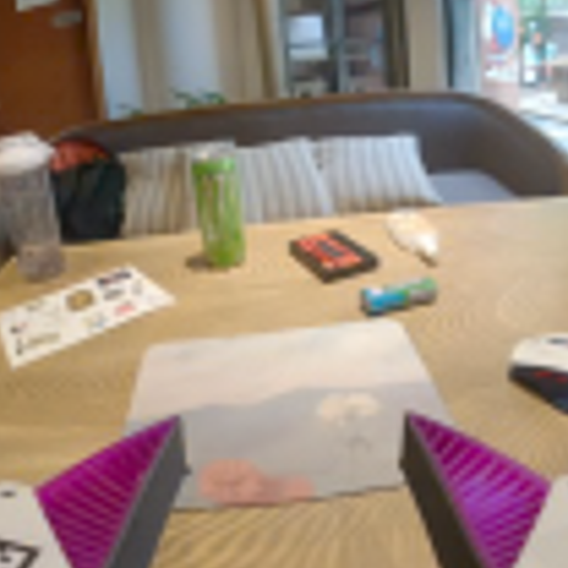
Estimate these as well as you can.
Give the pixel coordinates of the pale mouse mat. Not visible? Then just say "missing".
(x=281, y=439)

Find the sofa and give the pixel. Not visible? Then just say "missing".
(x=281, y=172)

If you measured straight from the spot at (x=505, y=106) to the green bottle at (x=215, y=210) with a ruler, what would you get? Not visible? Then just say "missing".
The vector from the spot at (x=505, y=106) to the green bottle at (x=215, y=210) has a length of 1.30 metres.

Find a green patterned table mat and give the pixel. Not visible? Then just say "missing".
missing

